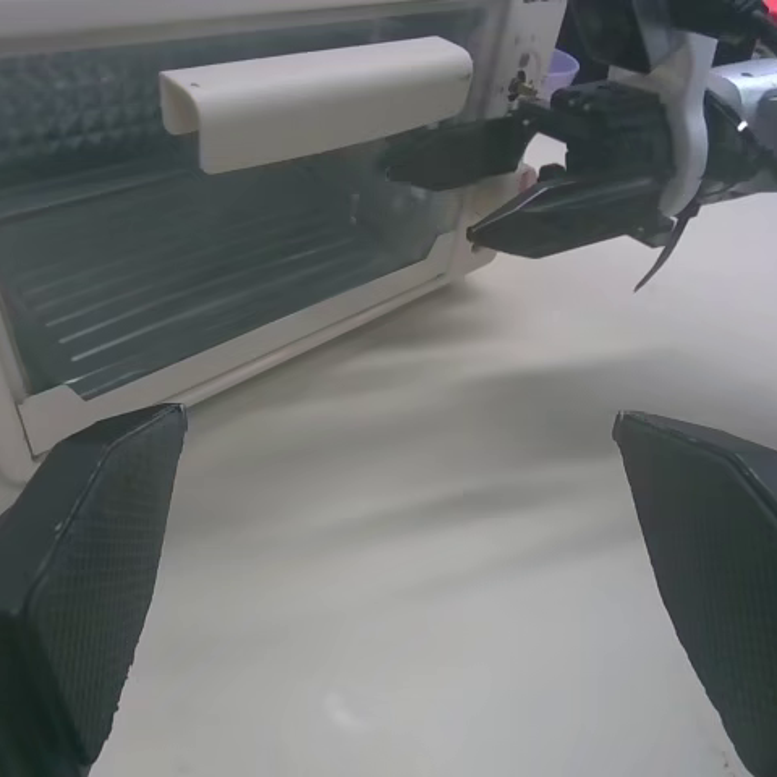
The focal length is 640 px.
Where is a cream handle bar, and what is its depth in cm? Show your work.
Position in the image: (319, 97)
Edges: (312, 52), (325, 150)
Apparent span = √((325 - 312)² + (150 - 52)²) = 99 px
Real span ≈ 3.1 cm
Depth = focal length · real span / apparent span = 640 · 3.1 / 99 = 20.0 cm
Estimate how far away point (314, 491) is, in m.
0.27
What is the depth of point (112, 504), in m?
0.07
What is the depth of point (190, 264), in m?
0.33
